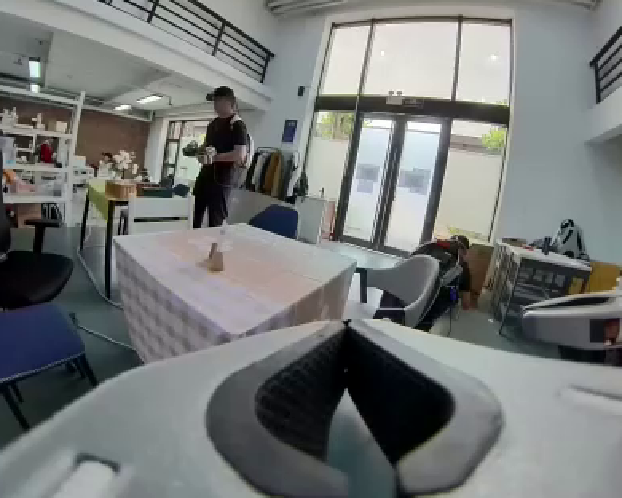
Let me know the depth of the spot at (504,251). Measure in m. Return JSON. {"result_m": 2.330}
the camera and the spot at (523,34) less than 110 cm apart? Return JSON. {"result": false}
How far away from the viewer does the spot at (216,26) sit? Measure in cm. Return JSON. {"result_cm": 297.5}
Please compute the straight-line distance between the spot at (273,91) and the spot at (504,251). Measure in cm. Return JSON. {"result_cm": 501.3}
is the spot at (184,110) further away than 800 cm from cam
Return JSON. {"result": false}
